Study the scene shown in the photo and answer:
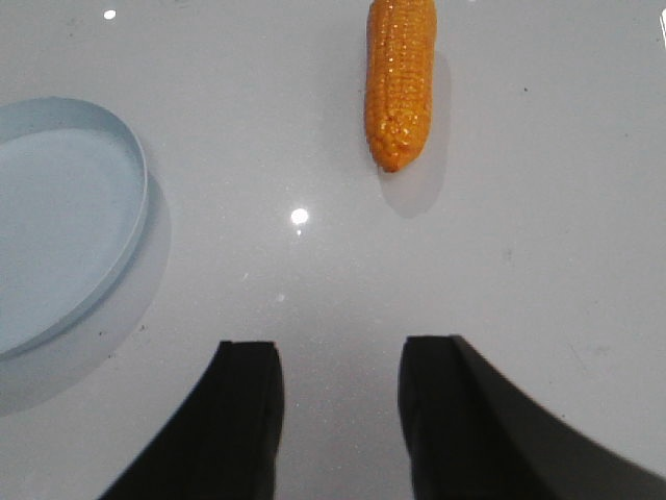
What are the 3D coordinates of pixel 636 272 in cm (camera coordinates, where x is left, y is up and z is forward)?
(-15.6, -1.7, 26.3)

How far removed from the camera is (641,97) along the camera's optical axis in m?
0.315

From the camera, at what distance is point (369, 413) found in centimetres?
24.5

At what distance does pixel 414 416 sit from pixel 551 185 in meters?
0.234

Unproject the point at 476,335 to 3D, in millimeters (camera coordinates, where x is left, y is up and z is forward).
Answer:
(-73, -49, 256)

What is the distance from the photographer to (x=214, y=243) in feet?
0.987

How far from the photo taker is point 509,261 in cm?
27.3

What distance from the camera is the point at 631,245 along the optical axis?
270mm

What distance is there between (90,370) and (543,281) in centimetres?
24.1

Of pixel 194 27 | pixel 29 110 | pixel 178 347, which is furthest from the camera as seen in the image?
pixel 194 27

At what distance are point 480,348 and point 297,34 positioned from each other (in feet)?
0.855

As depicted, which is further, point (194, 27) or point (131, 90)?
point (194, 27)

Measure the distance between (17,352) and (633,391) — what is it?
306 millimetres

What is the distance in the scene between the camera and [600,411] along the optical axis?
0.765ft

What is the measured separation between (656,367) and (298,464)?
17.2cm

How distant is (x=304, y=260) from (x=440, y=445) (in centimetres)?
21.1

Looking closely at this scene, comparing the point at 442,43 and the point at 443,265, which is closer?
the point at 443,265

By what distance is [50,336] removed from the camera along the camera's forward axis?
0.279 meters

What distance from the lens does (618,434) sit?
22.7 cm

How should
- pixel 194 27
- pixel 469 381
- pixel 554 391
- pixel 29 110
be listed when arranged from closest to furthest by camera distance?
pixel 469 381 → pixel 554 391 → pixel 29 110 → pixel 194 27

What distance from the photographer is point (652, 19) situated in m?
0.345

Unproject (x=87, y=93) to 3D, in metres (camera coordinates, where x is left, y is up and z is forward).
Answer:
(0.176, 0.106, 0.378)
